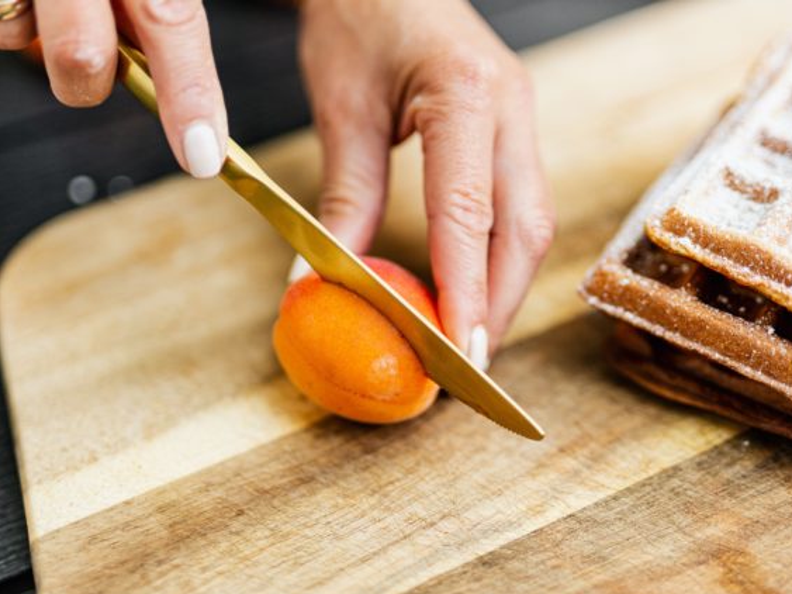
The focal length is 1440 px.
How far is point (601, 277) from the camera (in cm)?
41.0
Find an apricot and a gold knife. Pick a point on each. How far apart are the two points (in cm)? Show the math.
Apricot: at (355, 348), depth ≈ 39.2 cm
Gold knife: at (349, 272), depth ≈ 39.3 cm
Gap in the image plane ≈ 2.1 cm
Depth gap = 39.3 − 39.2 = 0.1 cm
Distance = √(gap in the image plane² + depth gap²) = √(2.1² + 0.1²) = 2.1 cm
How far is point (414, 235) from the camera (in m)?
0.48
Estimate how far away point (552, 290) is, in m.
0.46
